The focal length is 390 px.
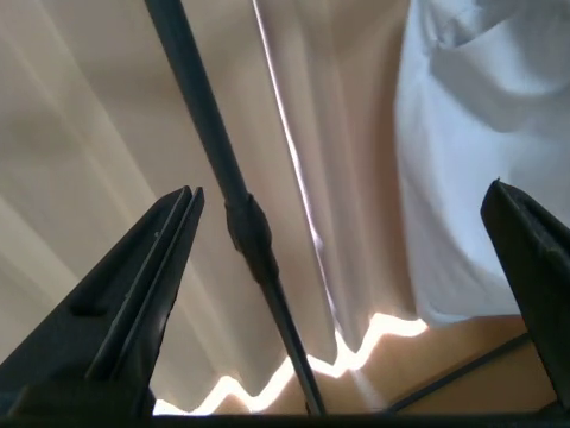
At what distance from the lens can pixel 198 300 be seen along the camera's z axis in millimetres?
649

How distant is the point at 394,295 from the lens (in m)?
0.811

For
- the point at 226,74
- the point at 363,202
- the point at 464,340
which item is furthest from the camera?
the point at 464,340

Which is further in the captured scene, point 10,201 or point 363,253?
point 363,253

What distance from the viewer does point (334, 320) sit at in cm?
78.0

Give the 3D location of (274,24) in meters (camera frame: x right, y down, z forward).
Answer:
(-0.009, -0.193, 0.392)

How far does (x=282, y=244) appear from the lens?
606 mm

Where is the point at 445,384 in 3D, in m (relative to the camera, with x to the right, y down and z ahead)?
(0.375, 0.397, 0.864)

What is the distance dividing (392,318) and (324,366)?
197 millimetres

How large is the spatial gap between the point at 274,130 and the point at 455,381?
2.467 feet

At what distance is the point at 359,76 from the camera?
471mm

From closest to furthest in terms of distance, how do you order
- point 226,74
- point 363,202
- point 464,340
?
point 226,74, point 363,202, point 464,340

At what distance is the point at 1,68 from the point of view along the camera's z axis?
1.218 feet

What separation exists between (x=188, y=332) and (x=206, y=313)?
5.9 centimetres

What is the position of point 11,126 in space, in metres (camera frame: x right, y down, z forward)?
(-0.275, -0.088, 0.406)

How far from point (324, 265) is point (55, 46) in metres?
0.472

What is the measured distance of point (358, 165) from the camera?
555mm

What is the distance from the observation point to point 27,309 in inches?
22.10

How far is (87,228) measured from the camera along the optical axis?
0.504 metres

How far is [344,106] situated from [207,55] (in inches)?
7.06

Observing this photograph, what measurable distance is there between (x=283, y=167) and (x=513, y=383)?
75.8 centimetres
